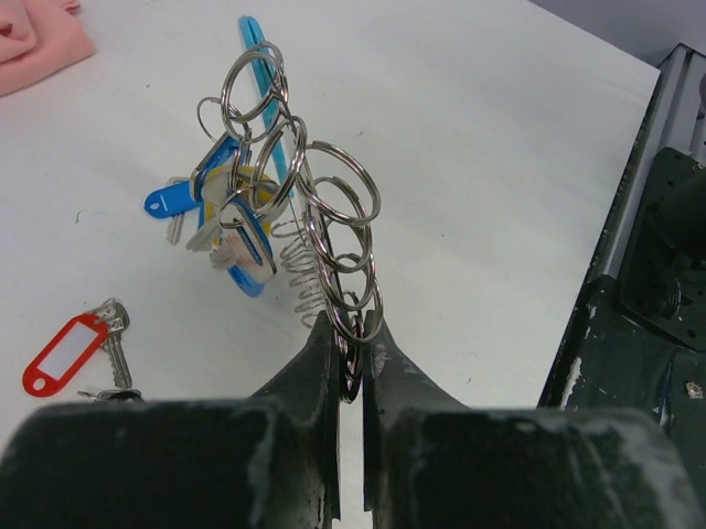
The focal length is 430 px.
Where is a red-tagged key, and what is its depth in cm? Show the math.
Pixel: (70, 349)
Opposite edges: (49, 342), (79, 369)
Span in pixels = √((79 - 49)² + (369 - 342)²) = 40 px
Actual span ≈ 2.2 cm
Distance = focal length × actual span / span in pixels = 430 × 2.2 / 40 = 23.7 cm
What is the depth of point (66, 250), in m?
0.26
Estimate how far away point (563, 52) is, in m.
0.46
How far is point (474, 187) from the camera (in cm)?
34.3
